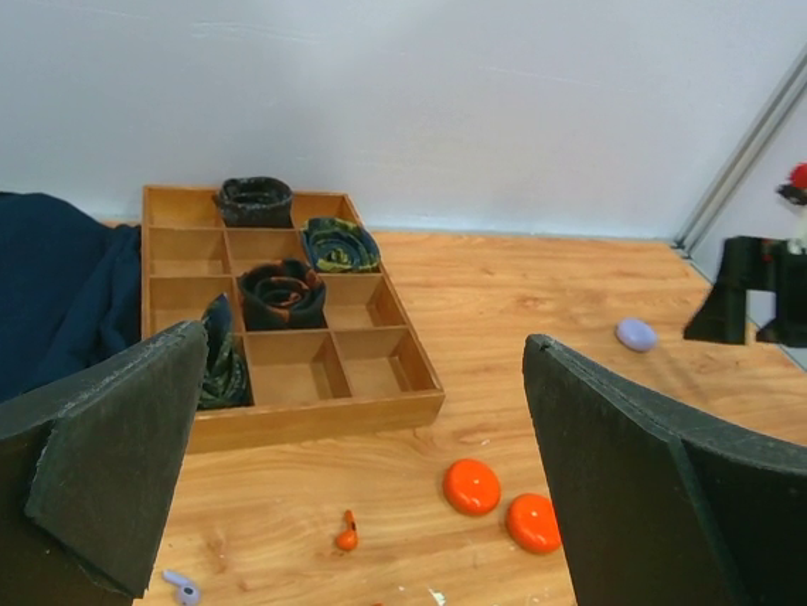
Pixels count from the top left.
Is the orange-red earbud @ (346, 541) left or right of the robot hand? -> Left
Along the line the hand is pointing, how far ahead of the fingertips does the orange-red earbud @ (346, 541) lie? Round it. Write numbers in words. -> One inch
